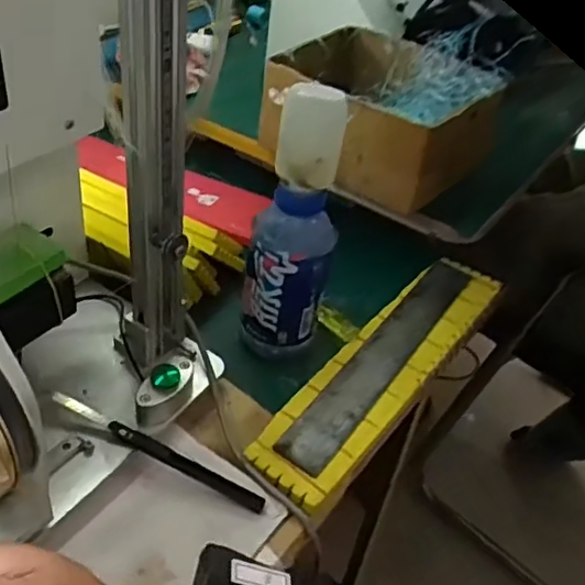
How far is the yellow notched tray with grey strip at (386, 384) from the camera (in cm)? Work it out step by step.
Edges: (470, 268), (277, 484)
Actual size ≈ 26.0 cm
Size in pixels = √((470 - 277)² + (484 - 268)²) = 290 px
Focal length ≈ 650 px
Depth = focal length · actual size / size in pixels = 650 · 26.0 / 290 = 58.3 cm
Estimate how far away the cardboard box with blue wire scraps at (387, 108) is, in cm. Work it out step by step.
Edges: (267, 60), (485, 157)
Actual size ≈ 24.8 cm
Size in pixels = √((485 - 267)² + (157 - 60)²) = 239 px
Depth = focal length · actual size / size in pixels = 650 · 24.8 / 239 = 67.4 cm
